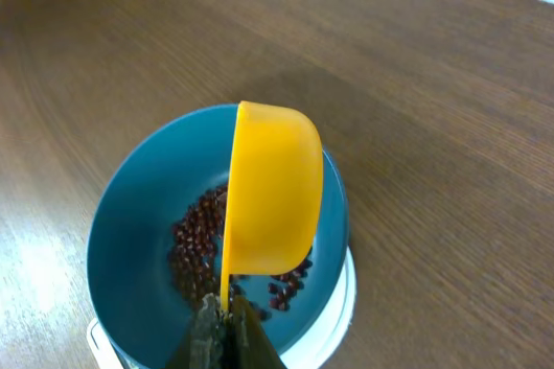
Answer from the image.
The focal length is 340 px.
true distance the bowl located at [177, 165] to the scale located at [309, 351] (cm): 16.1
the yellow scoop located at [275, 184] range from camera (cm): 10.1
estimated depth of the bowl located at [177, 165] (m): 0.268
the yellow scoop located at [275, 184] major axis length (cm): 5.5
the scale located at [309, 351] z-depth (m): 0.214
